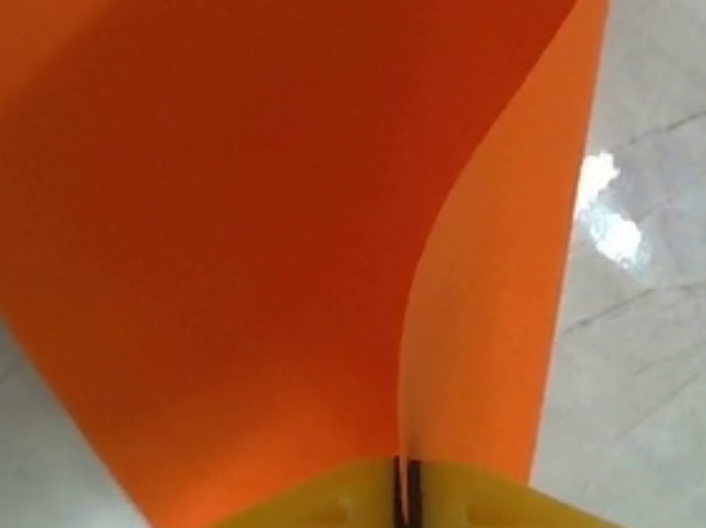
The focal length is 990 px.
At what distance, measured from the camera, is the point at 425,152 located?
129mm

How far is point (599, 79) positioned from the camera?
13.6 cm

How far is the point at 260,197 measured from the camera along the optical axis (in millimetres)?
122

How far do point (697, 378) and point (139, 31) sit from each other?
9.8 centimetres

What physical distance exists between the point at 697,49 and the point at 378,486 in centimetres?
8.9

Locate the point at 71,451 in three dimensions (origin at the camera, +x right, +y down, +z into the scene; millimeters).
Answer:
(-33, 22, 121)

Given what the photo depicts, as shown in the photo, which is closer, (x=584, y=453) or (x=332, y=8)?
(x=332, y=8)

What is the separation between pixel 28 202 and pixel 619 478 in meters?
0.09

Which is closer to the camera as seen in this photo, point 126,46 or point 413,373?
point 126,46

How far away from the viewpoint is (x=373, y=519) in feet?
0.26

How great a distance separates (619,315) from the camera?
5.71 inches

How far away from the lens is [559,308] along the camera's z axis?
0.463ft

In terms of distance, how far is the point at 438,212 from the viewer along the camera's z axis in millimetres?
131

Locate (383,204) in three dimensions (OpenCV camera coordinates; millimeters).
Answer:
(4, -8, 128)

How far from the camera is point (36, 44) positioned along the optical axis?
0.11 m

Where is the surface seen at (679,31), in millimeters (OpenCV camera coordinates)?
(48, -34, 139)

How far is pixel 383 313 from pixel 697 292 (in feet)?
0.17

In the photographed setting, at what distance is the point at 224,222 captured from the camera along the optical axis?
0.12 metres

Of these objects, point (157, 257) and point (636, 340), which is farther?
point (636, 340)

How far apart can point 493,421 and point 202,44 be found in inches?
2.58

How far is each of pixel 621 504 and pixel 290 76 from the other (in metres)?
0.08
